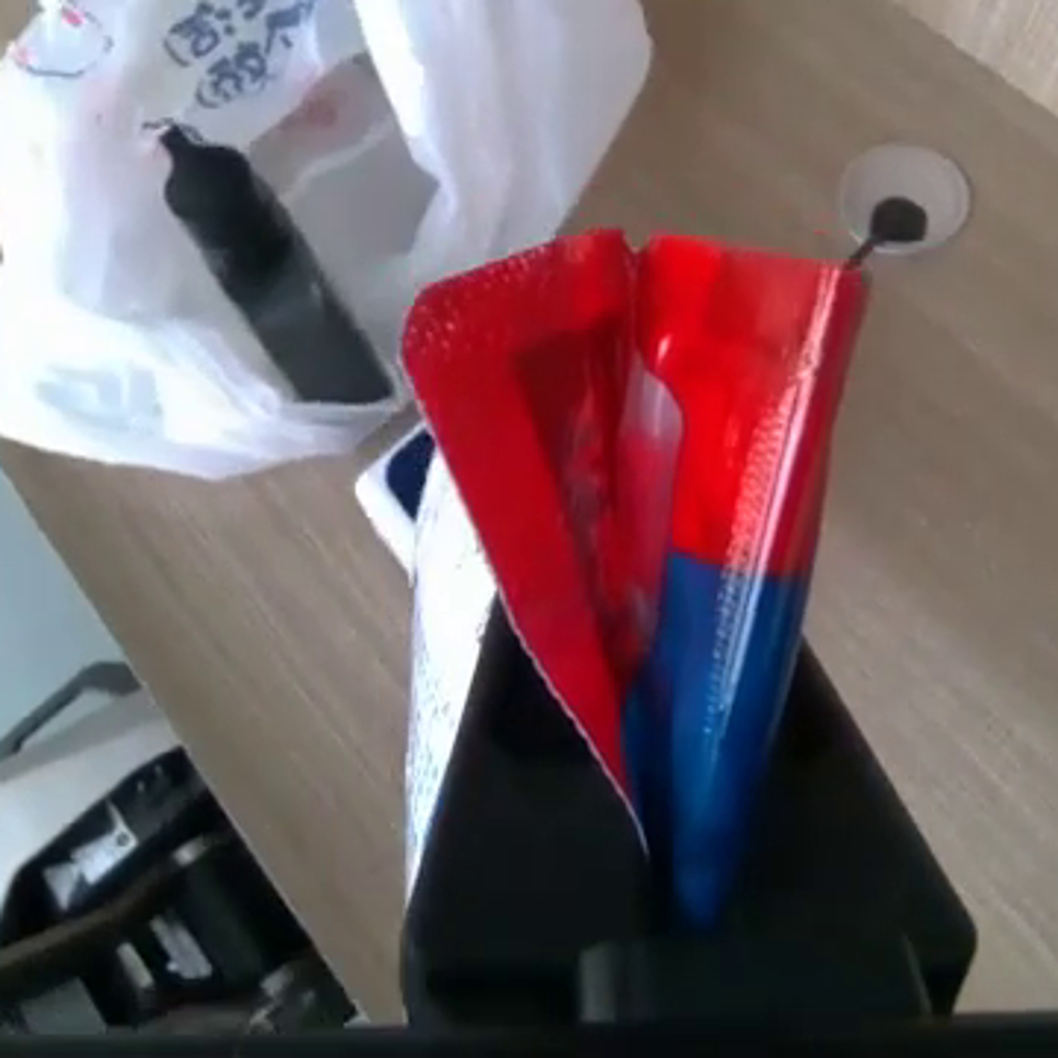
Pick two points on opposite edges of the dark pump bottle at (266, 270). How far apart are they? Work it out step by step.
Actual size: about 3.3 cm
Edges: (229, 295), (306, 245)
Size in pixels = sqrt((306 - 229)^2 + (295 - 245)^2) = 92 px
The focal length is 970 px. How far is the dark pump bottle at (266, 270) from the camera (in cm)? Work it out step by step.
Depth = focal length * actual size / size in pixels = 970 * 3.3 / 92 = 34.8 cm
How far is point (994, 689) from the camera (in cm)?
36.6
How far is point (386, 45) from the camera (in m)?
0.38
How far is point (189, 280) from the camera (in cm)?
41.2
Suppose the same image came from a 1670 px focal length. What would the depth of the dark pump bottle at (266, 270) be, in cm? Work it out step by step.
Depth = focal length * actual size / size in pixels = 1670 * 3.3 / 92 = 59.9 cm
